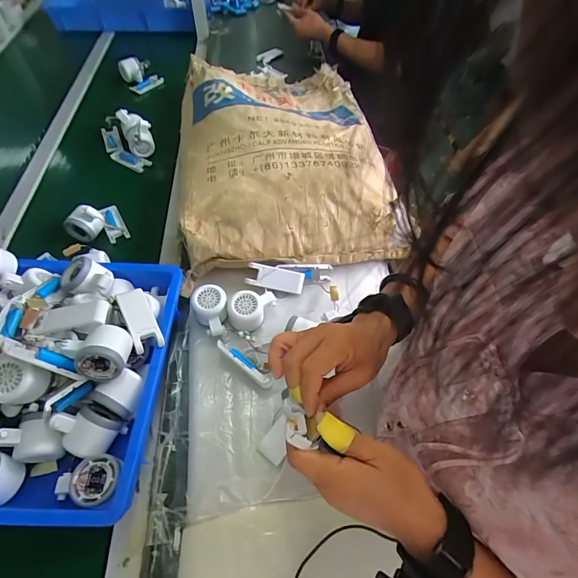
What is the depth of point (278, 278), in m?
0.628
